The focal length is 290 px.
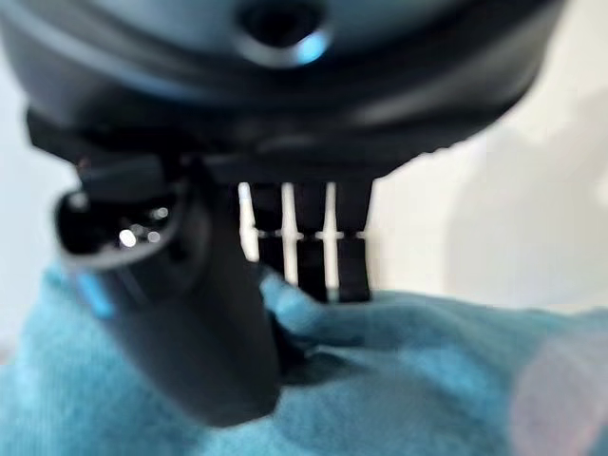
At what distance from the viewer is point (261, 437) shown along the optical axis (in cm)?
7.8

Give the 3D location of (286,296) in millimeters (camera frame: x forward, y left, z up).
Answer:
(94, 6, -19)

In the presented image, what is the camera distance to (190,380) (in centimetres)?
6.8

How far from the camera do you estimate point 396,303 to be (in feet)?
0.33

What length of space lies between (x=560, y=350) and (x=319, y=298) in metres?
0.10

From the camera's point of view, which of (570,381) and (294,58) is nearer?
(294,58)

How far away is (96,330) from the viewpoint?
0.09 m

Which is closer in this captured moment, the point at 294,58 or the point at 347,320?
the point at 294,58

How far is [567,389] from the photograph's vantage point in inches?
3.76

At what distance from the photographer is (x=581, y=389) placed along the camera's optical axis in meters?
0.09

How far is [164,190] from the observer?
5.8cm

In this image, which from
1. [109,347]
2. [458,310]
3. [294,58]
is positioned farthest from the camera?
[458,310]

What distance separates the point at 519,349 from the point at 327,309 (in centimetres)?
8.3

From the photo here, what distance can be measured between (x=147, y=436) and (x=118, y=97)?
0.286 ft

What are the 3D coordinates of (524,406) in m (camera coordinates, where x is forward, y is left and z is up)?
(0.102, -0.079, -0.060)

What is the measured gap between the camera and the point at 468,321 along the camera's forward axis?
0.11 m

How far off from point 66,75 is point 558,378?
0.514ft

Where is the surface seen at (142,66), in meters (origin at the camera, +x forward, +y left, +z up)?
(0.047, 0.026, 0.028)

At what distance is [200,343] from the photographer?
0.06 m

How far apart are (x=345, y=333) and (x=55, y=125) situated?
92mm

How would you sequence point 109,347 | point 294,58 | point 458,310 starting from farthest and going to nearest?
point 458,310, point 109,347, point 294,58
